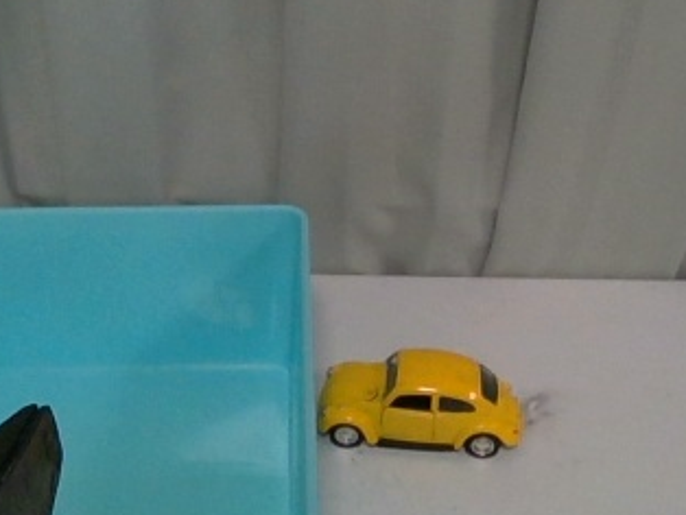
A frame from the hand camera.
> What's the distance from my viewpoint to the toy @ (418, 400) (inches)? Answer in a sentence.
From the viewpoint of this photo, the toy @ (418, 400) is 17.2 inches away.
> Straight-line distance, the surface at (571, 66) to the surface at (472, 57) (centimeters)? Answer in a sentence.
Between the surface at (571, 66) and the surface at (472, 57), the distance is 5.4 centimeters.
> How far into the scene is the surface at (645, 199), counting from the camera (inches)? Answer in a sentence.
The surface at (645, 199) sits 21.4 inches from the camera.
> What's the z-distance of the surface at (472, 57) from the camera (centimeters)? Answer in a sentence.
The depth of the surface at (472, 57) is 48.1 centimeters.
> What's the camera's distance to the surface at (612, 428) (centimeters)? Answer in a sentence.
The distance between the lens and the surface at (612, 428) is 47.3 centimeters.
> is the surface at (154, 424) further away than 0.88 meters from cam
Nope.
